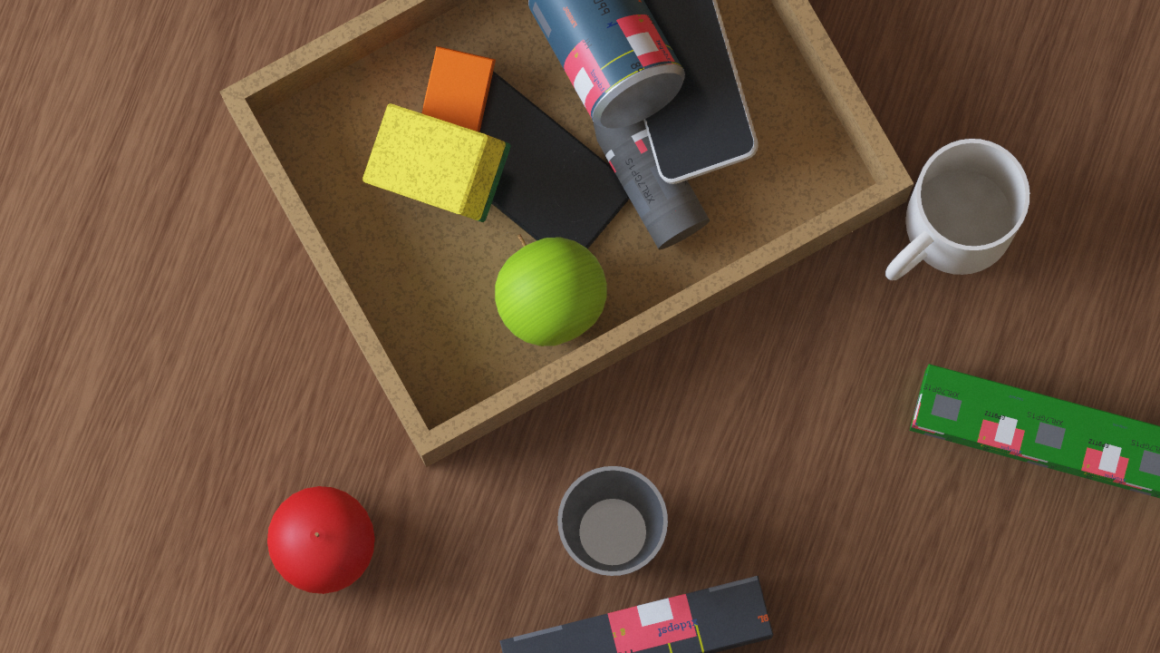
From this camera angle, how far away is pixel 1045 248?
3.063 metres

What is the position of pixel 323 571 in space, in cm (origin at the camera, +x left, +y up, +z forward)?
(18.1, -17.3, 297.1)

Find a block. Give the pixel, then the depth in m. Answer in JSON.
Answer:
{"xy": [459, 87], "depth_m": 3.037}

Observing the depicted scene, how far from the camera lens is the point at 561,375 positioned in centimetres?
297.7

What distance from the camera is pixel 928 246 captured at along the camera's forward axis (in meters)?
3.005

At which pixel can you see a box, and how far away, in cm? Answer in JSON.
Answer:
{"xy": [662, 625], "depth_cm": 298.8}

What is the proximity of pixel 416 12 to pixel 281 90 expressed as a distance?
0.371 ft

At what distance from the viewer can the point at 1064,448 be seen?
3.005 m

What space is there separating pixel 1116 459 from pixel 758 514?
0.260 metres

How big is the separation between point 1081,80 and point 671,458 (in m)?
0.410

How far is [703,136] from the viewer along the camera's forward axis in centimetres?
301.5

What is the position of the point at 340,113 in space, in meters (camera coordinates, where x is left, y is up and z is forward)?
(0.175, 0.156, 3.079)

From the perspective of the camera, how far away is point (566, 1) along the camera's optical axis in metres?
2.990

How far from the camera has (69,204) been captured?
10.086 ft

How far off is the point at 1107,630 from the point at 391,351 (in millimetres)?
554

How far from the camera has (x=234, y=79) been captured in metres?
3.086
